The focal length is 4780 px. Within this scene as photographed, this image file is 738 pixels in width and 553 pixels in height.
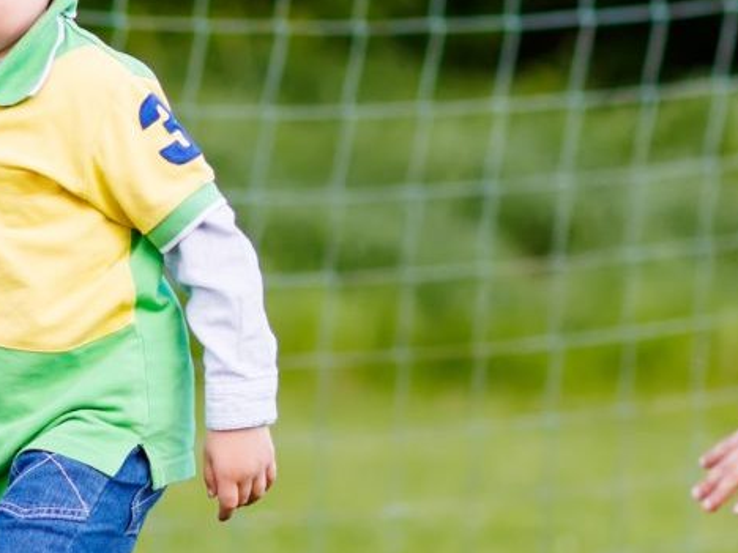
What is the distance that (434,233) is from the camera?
2198 cm

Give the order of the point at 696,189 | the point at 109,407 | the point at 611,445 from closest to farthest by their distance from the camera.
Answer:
the point at 109,407 → the point at 611,445 → the point at 696,189

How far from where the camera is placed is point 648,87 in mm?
12601

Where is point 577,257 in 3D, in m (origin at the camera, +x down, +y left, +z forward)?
(-0.09, -0.96, 21.95)

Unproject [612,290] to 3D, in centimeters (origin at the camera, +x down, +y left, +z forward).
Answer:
(6, -106, 2085)

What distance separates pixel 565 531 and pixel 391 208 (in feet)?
24.9

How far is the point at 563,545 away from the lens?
13696mm

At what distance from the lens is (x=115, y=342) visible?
5026 millimetres

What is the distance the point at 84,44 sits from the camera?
16.6 ft

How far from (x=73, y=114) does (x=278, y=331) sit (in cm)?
1361

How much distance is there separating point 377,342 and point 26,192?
49.5 feet

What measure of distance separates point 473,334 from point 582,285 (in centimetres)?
88

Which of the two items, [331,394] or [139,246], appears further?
[331,394]

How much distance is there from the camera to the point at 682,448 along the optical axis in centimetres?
1696

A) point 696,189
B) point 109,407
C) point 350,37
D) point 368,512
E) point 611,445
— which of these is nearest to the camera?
point 109,407

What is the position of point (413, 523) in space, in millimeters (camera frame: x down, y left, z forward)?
(734, -133, 14156)

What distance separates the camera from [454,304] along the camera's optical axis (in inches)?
817

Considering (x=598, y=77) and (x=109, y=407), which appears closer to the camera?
(x=109, y=407)

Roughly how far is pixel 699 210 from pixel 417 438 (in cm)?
558

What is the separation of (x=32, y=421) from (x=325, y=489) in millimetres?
10338

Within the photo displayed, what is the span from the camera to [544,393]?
20.1 meters

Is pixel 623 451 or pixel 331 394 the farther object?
pixel 331 394

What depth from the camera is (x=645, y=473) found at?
52.7 ft
